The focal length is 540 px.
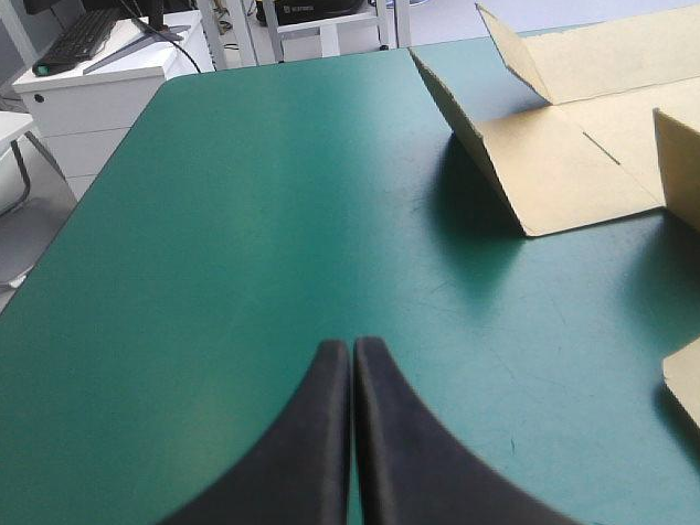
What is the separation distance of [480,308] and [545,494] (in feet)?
0.40

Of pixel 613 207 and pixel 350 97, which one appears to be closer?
pixel 613 207

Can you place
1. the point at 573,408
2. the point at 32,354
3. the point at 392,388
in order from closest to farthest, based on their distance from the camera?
the point at 392,388
the point at 573,408
the point at 32,354

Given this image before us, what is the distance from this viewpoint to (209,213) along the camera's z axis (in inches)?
19.19

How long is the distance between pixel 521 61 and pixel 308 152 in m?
0.24

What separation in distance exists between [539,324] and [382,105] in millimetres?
349

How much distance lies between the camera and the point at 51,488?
0.30 m

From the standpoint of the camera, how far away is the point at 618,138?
49.1 centimetres

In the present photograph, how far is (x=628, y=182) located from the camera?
440mm

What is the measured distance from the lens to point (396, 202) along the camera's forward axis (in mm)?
463

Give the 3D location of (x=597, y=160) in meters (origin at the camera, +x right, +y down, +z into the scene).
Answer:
(0.212, -0.088, 0.470)

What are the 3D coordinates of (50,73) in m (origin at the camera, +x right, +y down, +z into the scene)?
(-0.766, -0.485, 1.381)

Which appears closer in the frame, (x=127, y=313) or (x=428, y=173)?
(x=127, y=313)

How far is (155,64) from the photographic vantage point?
133.6 centimetres

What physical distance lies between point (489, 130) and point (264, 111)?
0.26 m

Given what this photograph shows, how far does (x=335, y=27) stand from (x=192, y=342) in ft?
8.31

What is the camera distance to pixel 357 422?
0.10 metres

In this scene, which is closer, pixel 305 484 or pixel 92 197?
pixel 305 484

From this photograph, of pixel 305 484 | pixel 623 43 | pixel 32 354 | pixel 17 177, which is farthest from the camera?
pixel 17 177

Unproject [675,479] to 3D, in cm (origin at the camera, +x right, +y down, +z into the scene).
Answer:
(15.2, 10.2, 26.5)

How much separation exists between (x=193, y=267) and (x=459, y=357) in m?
0.22

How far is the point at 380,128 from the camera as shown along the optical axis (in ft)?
1.86

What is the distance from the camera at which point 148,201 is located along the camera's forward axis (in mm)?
516
